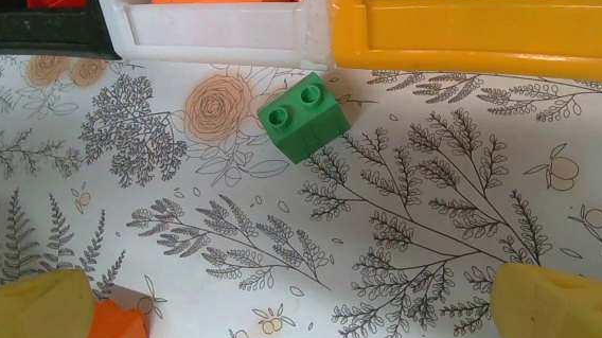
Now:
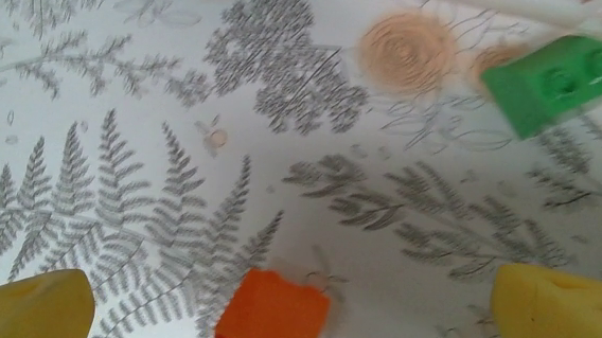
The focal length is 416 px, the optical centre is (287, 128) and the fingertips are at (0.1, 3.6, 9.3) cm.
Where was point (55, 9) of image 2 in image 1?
out of view
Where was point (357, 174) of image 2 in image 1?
[177, 211]
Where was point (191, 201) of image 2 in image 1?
[64, 252]
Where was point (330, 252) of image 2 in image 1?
[155, 279]
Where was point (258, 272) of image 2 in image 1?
[100, 303]
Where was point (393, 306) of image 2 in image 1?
[198, 318]
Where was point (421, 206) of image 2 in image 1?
[221, 230]
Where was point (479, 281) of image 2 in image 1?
[261, 287]
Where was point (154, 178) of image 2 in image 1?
[41, 238]
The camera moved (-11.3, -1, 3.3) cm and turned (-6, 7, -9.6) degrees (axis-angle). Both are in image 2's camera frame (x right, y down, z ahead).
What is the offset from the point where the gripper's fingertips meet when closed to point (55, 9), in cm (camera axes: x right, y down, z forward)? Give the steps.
In image 1: out of view, so can't triangulate
Depth by eye ≈ 22.4 cm
Right of the camera = (x − centre x) × depth / focal length = (55 − 287) × 22.4 / 416 = -12.5 cm
Down from the camera = (y − centre y) × depth / focal length = (9 − 128) × 22.4 / 416 = -6.4 cm
From the fingertips = (right, down, depth) − fingertips = (-12.5, -6.4, 22.4) − (0.1, 3.6, 9.3) = (-12.6, -10.0, 13.1) cm
Between the fingers? no
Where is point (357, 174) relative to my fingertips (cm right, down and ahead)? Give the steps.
In image 1: (177, 211)
Lens distortion: small
Corrected for the turn = (177, 211) rotated by (6, -7, 9.6) degrees = (113, 145)
Disparity in x = 113 − 357 = -244 px
Pixels from centre = 113 − 287 = -174 px
Depth = (focal length × move right − pixels from centre × move ahead) / disparity = (416 × (-11.3) − (-174) × 3.3) / (-244) = (-4700.8 − (-574.2)) / (-244) = -4126.6 / (-244) = 16.9 cm
Right of the camera = (x − centre x) × depth / focal length = (357 − 287) × 16.9 / 416 = 2.8 cm
Down from the camera = (y − centre y) × depth / focal length = (174 − 128) × 16.9 / 416 = 1.9 cm
From the fingertips = (right, down, depth) − fingertips = (2.8, 1.9, 16.9) − (0.1, 3.6, 9.3) = (2.7, -1.7, 7.6) cm
Between the fingers? no
